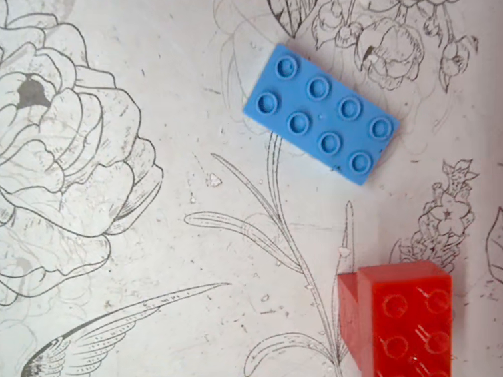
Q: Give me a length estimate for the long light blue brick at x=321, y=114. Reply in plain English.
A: 6.4cm end to end.
